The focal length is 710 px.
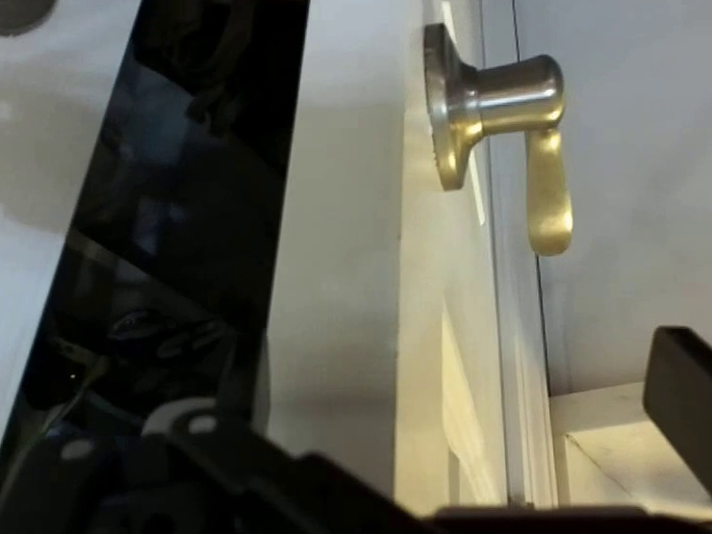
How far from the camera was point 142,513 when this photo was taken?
0.109 meters

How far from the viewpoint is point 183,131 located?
3.200ft

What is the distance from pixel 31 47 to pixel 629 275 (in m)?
0.657

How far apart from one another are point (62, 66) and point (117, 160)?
66.1 cm

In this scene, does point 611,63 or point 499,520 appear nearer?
point 499,520

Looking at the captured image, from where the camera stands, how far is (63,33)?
26.2 centimetres

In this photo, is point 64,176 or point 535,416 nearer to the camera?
point 64,176

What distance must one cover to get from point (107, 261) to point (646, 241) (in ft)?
1.840

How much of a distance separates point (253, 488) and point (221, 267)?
0.950m

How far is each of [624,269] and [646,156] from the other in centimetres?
14.7

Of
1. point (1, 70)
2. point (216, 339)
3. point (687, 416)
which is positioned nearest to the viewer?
point (687, 416)

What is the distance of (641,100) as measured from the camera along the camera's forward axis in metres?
0.861

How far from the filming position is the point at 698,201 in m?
0.758

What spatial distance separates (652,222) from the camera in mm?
773

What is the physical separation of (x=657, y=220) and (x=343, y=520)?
2.504ft

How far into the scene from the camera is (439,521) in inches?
3.79

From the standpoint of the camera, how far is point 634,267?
758 millimetres

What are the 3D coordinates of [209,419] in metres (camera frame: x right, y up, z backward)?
(-0.024, -0.025, -0.113)

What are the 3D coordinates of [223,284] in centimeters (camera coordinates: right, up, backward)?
(-19.2, -2.5, -101.5)

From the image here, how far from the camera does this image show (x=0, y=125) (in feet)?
0.752

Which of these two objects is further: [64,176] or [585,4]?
[585,4]

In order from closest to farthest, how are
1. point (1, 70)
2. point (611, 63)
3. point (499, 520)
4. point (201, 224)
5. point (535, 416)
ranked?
1. point (499, 520)
2. point (1, 70)
3. point (535, 416)
4. point (611, 63)
5. point (201, 224)

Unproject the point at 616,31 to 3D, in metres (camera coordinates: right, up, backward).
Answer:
(0.336, 0.304, -0.937)
